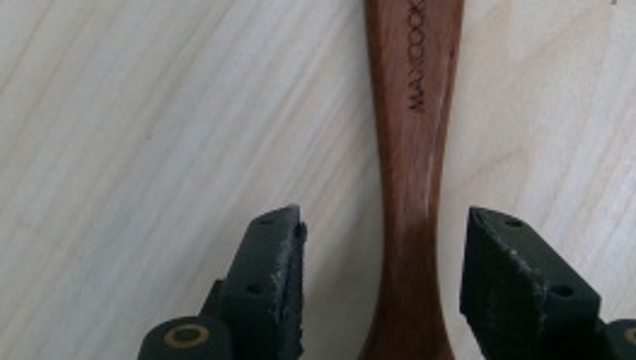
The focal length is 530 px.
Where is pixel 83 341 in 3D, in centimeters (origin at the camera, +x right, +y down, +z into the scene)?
(-5.9, 4.1, 13.1)

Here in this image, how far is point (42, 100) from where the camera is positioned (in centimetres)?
13.7

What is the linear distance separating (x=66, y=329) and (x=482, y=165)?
0.365 ft

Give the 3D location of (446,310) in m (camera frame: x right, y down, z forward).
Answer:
(0.031, 0.031, 0.123)

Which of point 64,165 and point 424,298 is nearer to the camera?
point 424,298

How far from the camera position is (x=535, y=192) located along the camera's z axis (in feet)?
0.418

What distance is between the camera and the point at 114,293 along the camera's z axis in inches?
5.16

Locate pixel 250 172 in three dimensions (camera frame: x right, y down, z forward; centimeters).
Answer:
(-1.7, -0.2, 13.2)

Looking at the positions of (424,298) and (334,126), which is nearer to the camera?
(424,298)

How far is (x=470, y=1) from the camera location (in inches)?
5.20

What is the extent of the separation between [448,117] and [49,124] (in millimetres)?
99

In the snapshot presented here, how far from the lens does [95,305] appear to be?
131mm

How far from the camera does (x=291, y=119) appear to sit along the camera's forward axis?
0.132 metres

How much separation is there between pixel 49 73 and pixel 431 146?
97 mm

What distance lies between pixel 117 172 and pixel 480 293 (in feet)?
0.302

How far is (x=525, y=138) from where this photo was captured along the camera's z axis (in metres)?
0.128

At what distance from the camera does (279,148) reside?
132mm

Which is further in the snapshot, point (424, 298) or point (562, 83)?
point (562, 83)

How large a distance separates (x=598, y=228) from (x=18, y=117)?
0.148 m

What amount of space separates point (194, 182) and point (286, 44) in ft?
0.135

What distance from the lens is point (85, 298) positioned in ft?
0.431
